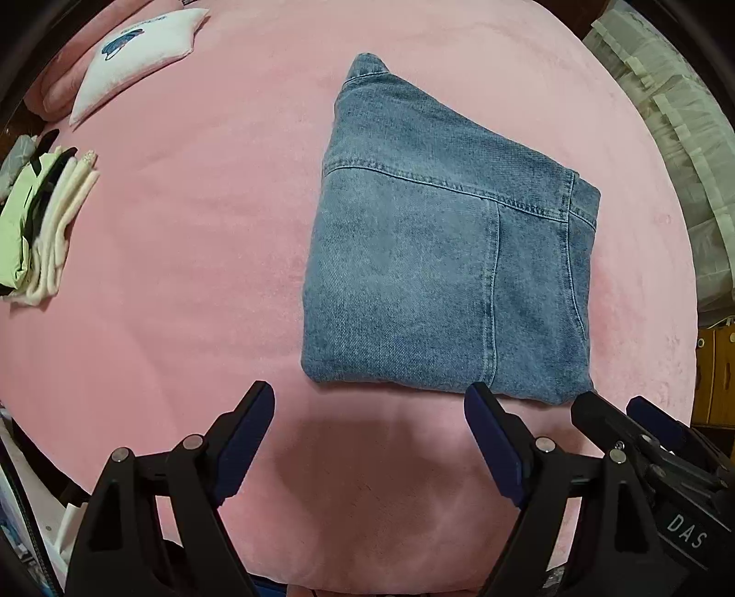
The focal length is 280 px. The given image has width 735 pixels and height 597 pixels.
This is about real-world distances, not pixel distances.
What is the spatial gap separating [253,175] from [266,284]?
12.7 cm

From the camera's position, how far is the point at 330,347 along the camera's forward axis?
0.193 metres

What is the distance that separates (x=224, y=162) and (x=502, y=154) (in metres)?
0.314

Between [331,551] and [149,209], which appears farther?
[149,209]

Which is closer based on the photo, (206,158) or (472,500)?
(472,500)

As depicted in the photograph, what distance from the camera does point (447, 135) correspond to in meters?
0.255

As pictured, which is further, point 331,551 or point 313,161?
point 313,161

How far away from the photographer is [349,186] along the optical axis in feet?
0.708

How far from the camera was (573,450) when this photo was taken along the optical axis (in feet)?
0.679

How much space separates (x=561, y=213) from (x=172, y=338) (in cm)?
42.1

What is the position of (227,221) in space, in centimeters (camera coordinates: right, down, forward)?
(-14.1, -9.1, 25.2)

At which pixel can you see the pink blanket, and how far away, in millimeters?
[184,285], 243 millimeters

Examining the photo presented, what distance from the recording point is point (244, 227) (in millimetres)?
250

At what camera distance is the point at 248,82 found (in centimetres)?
29.6

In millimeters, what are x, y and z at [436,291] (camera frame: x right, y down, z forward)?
(56, -15, 218)

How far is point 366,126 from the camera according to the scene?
22.9cm

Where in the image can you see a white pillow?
[138,51]

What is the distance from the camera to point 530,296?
226 mm

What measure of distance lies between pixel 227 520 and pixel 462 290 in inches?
12.63
